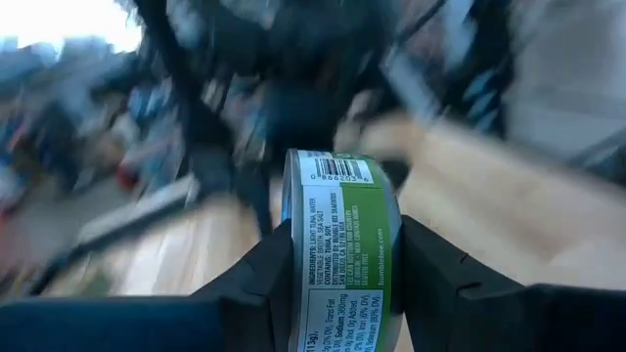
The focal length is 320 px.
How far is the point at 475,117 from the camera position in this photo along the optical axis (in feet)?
2.241

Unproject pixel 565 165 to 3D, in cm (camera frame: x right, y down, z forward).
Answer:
(25.7, -1.4, 32.1)

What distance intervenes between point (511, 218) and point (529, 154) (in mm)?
113

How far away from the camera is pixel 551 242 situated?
10.00 inches

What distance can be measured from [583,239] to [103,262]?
66.9 cm

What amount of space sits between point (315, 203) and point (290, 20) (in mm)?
212

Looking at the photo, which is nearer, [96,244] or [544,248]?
[544,248]

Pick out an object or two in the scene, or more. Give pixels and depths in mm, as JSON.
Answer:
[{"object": "tin", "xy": [340, 251], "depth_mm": 84}]

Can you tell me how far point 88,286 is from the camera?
45.7 centimetres

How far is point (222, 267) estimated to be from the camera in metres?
0.403

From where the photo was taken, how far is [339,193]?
0.092 m

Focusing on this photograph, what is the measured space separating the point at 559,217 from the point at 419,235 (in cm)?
26.0

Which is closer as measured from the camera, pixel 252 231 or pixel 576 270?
pixel 576 270

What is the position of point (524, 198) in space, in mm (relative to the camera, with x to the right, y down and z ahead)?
(205, 19, 307)

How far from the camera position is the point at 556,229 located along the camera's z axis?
0.264 metres

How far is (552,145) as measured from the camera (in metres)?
1.784

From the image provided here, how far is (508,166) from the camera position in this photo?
1.167ft

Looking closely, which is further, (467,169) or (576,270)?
(467,169)
